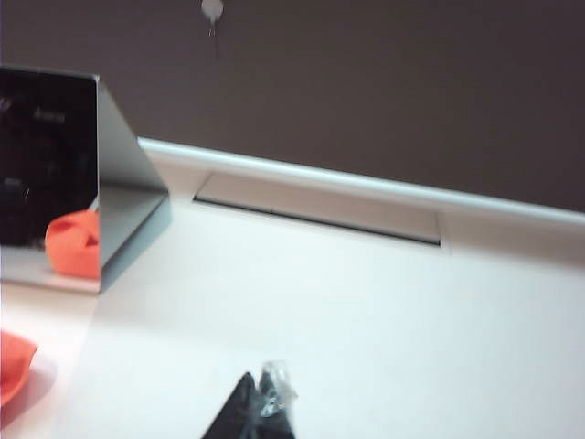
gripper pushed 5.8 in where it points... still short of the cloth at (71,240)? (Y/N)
Y
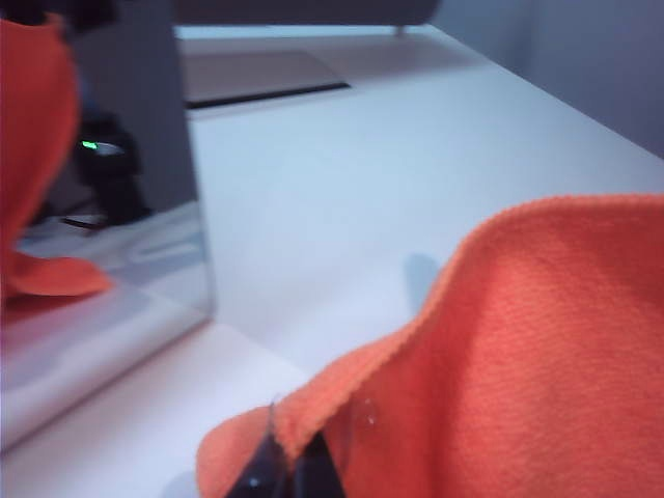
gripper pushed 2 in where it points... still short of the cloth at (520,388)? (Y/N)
N
